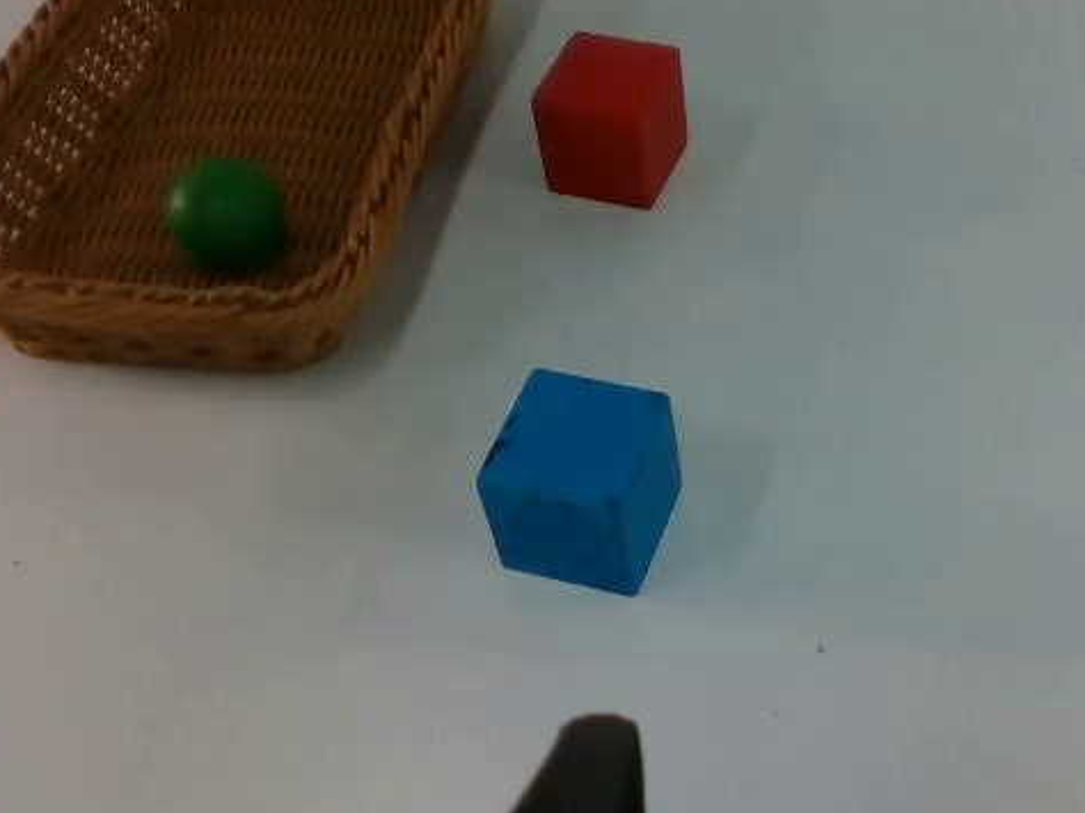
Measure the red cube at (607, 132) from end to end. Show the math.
Actual size ≈ 6.6 cm
Endpoints: (596, 199), (623, 39)
Apparent size = sqrt((623 - 596)^2 + (199 - 39)^2) = 162 px
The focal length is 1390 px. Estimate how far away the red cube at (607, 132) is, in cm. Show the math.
Distance from the camera = focal length * actual size / apparent size = 1390 * 6.6 / 162 = 56.6 cm
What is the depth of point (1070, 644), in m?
0.435
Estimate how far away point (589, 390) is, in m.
0.451
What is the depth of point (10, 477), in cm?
51.3
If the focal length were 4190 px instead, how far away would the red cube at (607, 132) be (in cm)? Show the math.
Distance from the camera = focal length * actual size / apparent size = 4190 * 6.6 / 162 = 170.7 cm
